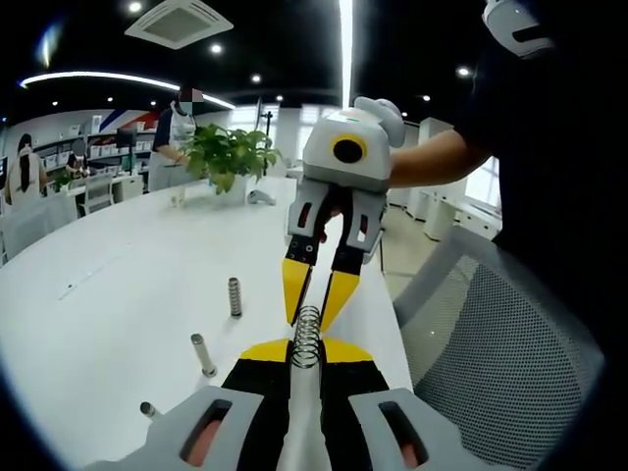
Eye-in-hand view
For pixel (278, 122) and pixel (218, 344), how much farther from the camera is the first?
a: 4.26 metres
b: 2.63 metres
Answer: a
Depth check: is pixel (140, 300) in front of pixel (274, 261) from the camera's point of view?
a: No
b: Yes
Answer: b
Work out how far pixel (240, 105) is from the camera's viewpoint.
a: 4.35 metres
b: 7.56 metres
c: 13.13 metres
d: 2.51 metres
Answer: a
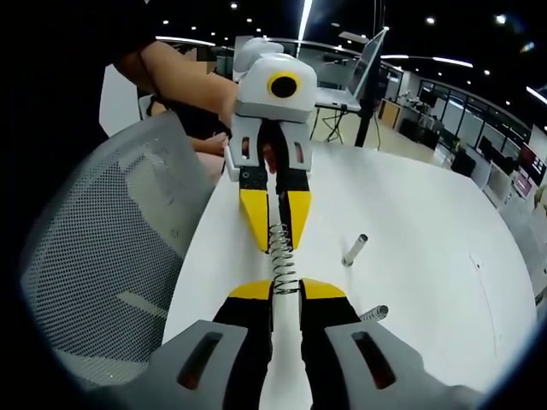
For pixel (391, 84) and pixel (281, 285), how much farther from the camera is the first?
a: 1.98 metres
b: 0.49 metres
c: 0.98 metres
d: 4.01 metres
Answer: d
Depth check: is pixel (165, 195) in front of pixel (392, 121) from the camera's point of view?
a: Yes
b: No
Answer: a
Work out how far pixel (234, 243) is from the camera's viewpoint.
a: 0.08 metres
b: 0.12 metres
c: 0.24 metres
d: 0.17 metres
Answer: c
